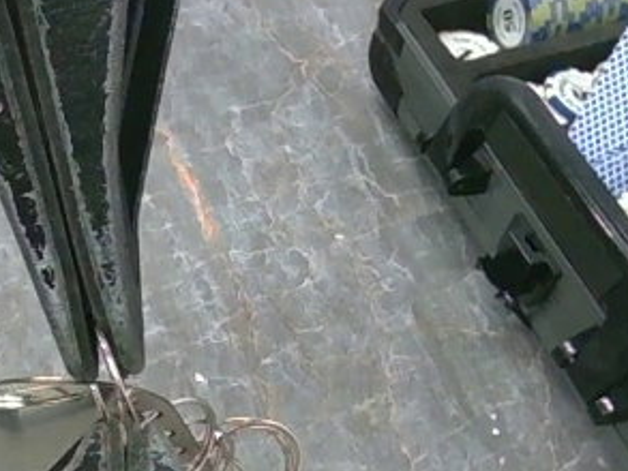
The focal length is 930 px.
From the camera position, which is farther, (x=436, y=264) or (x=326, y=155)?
(x=326, y=155)

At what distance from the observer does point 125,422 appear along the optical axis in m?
0.138

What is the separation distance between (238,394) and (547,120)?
0.557 feet

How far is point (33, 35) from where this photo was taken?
4.97 inches

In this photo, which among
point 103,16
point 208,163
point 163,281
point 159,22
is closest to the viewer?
point 103,16

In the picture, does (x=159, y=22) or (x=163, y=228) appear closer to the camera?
(x=159, y=22)

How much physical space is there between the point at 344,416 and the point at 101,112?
11.84 inches

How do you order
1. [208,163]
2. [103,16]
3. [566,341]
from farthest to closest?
[208,163], [566,341], [103,16]

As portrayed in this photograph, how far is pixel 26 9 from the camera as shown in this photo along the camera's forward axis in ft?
0.409

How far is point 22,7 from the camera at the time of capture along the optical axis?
0.125 meters

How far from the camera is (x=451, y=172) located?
439 millimetres

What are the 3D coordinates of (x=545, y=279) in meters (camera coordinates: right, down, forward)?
(0.094, 0.020, 0.412)

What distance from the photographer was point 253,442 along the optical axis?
40.2 cm

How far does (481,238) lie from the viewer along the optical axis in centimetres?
45.3

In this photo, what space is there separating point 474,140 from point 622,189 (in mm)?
68

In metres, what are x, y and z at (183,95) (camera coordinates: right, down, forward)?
(-0.074, -0.078, 0.522)

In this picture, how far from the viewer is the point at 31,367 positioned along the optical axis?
0.409 meters

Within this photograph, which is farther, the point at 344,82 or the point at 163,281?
the point at 344,82

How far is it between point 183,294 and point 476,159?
0.146 meters

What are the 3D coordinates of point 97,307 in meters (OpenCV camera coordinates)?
(-0.035, 0.012, 0.148)

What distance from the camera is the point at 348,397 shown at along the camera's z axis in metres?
0.421

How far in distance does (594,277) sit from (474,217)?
0.084m

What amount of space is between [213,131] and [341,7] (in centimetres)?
12.5
